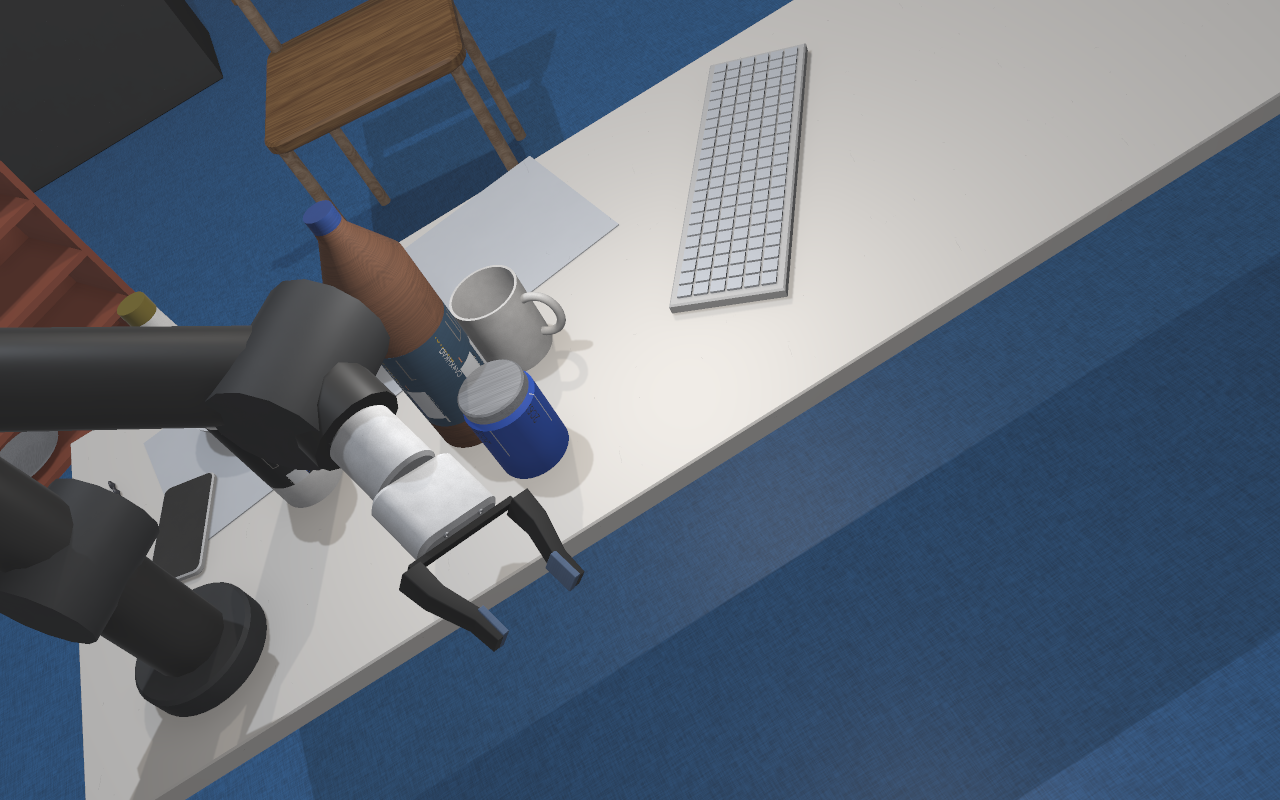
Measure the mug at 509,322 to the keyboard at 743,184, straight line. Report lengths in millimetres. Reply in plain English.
I'd say 322 millimeters.
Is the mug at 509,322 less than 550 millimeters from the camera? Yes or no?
no
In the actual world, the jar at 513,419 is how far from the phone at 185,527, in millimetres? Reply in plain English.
Estimated: 469 millimeters.
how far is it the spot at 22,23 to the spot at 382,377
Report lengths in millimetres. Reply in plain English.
I'd say 2680 millimeters.
